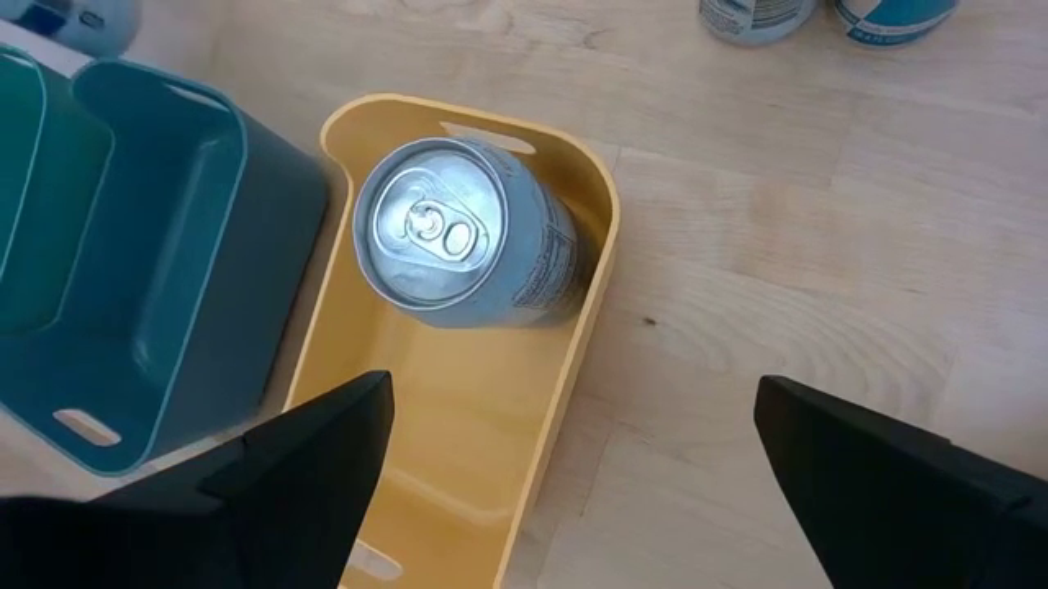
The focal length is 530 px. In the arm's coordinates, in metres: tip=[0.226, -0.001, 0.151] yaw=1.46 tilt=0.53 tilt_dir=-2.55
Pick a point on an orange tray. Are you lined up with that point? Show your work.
Orange tray: at (482, 378)
Where the gripper would land: (663, 345)
Gap right in the image ≈ -0.095 m
Gap up in the image ≈ -0.020 m
Image right, in the arm's axes = (cos(yaw), sin(yaw)) = (cos(1.46), sin(1.46)) = (0.111, 0.994)
Image up, in the arm's axes = (-sin(yaw), cos(yaw)) = (-0.994, 0.111)
Move = gap right · image right + gap up · image up = -0.095 · (0.111, 0.994) + (-0.020) · (-0.994, 0.111) = (0.009, -0.097) m
Goal = tip + move = (0.226, -0.001) + (0.009, -0.097) = (0.235, -0.098) m
Distance to move = √(0.009² + (-0.097)²) = 0.097 m
Lined up (within 0.02 m)? 0.097 ≥ 0.02, so no
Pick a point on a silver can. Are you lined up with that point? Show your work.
Silver can: at (470, 256)
Where the gripper would land: (663, 345)
Gap right in the image ≈ -0.044 m
Gap up in the image ≈ 0.032 m
Image right, in the arm's axes = (cos(yaw), sin(yaw)) = (cos(1.46), sin(1.46)) = (0.111, 0.994)
Image up, in the arm's axes = (-sin(yaw), cos(yaw)) = (-0.994, 0.111)
Move = gap right · image right + gap up · image up = -0.044 · (0.111, 0.994) + 0.032 · (-0.994, 0.111) = (-0.037, -0.040) m
Goal = tip + move = (0.226, -0.001) + (-0.037, -0.040) = (0.189, -0.041) m
Distance to move = √((-0.037)² + (-0.040)²) = 0.054 m
Lined up (within 0.02 m)? 0.054 ≥ 0.02, so no
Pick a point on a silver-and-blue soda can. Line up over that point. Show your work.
Silver-and-blue soda can: at (901, 25)
Where the gripper would land: (663, 345)
Gap right in the image ≈ 0.099 m
Gap up in the image ≈ 0.137 m
Image right, in the arm's axes = (cos(yaw), sin(yaw)) = (cos(1.46), sin(1.46)) = (0.111, 0.994)
Image up, in the arm's axes = (-sin(yaw), cos(yaw)) = (-0.994, 0.111)
Move = gap right · image right + gap up · image up = 0.099 · (0.111, 0.994) + 0.137 · (-0.994, 0.111) = (-0.125, 0.114) m
Goal = tip + move = (0.226, -0.001) + (-0.125, 0.114) = (0.101, 0.113) m
Distance to move = √((-0.125)² + 0.114²) = 0.169 m
Already lined up (within 0.02 m)? 0.169 ≥ 0.02, so no
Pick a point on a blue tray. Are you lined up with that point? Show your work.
Blue tray: at (140, 375)
Where the gripper would land: (663, 345)
Gap right in the image ≈ -0.338 m
Gap up in the image ≈ -0.026 m
Image right, in the arm's axes = (cos(yaw), sin(yaw)) = (cos(1.46), sin(1.46)) = (0.111, 0.994)
Image up, in the arm's axes = (-sin(yaw), cos(yaw)) = (-0.994, 0.111)
Move = gap right · image right + gap up · image up = -0.338 · (0.111, 0.994) + (-0.026) · (-0.994, 0.111) = (-0.012, -0.339) m
Goal = tip + move = (0.226, -0.001) + (-0.012, -0.339) = (0.214, -0.340) m
Distance to move = √((-0.012)² + (-0.339)²) = 0.339 m
Lined up (within 0.02 m)? 0.339 ≥ 0.02, so no
